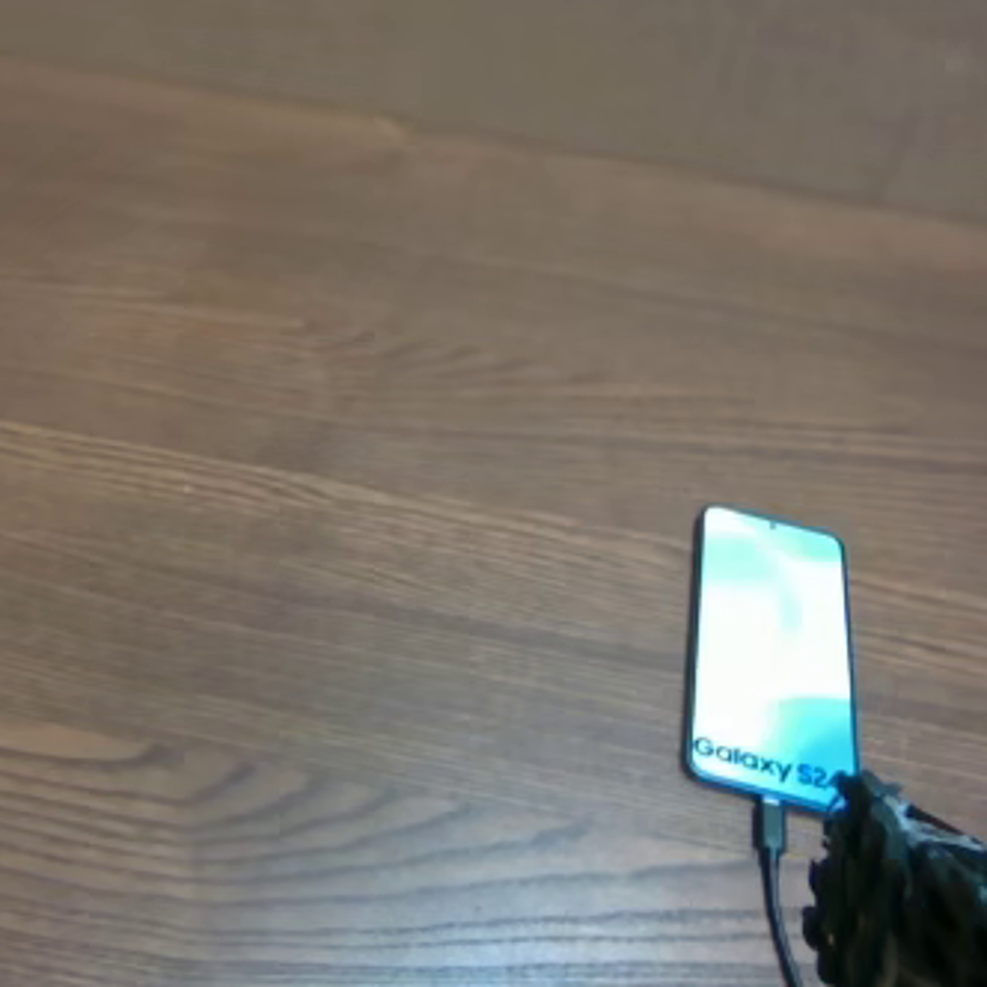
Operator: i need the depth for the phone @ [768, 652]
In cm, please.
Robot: 46 cm
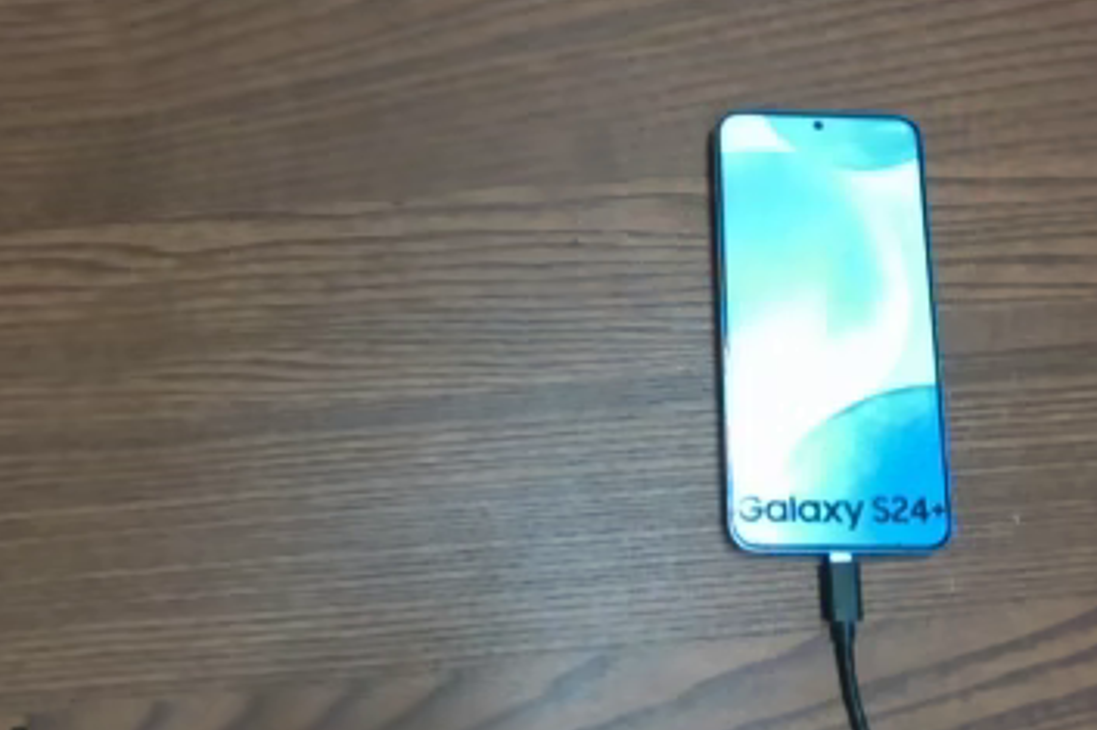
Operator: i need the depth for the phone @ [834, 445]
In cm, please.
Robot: 34 cm
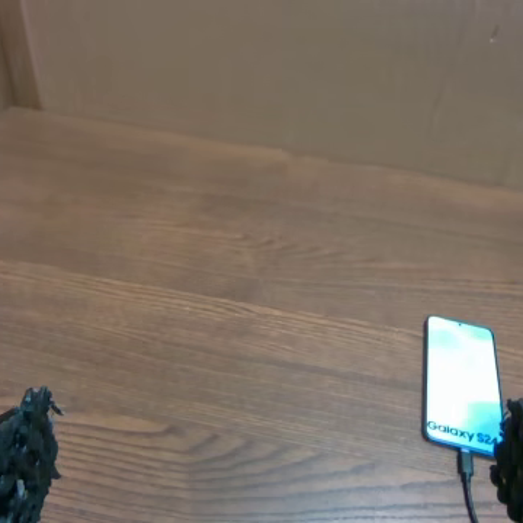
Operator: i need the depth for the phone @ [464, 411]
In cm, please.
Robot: 45 cm
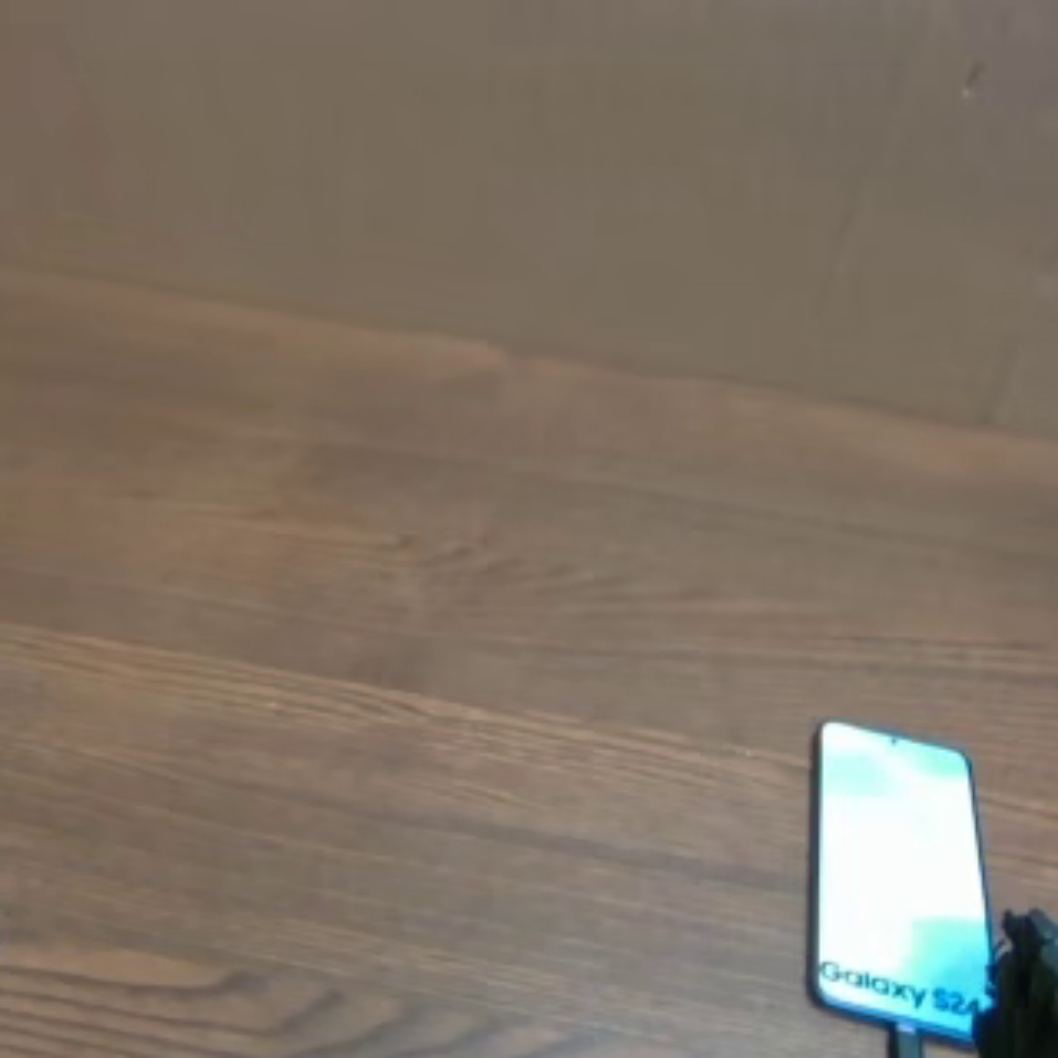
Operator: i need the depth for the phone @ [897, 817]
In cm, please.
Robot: 50 cm
